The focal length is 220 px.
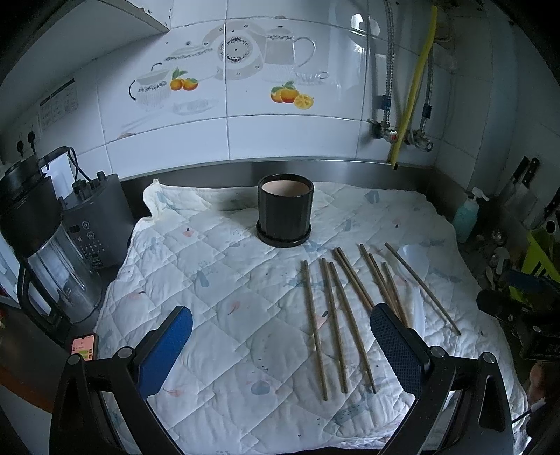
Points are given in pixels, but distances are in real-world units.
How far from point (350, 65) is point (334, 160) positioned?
10.08 inches

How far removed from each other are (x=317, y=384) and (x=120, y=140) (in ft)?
2.082

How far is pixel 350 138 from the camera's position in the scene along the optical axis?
1.618 ft

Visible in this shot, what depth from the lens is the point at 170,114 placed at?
1.248ft

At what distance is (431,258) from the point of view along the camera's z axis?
1.296 ft

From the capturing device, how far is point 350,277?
35.5 cm

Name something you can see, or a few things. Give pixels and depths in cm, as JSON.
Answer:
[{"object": "black cylindrical ceramic holder", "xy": [284, 214], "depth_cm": 37.3}]

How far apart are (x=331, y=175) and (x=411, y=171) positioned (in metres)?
0.275

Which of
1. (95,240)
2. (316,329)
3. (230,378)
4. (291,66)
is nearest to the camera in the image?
(230,378)

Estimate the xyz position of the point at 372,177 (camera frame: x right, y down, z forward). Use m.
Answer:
(0.255, -0.181, 0.544)

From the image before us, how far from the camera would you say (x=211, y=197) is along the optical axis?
497 millimetres

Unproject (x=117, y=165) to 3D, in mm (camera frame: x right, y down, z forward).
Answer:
(-426, -201, 418)

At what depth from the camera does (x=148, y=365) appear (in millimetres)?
61

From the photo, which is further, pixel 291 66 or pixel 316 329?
pixel 291 66

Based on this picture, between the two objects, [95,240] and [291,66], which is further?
[291,66]

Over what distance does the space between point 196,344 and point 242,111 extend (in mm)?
463

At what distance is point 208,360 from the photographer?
243 mm

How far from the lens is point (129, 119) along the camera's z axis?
0.353 meters
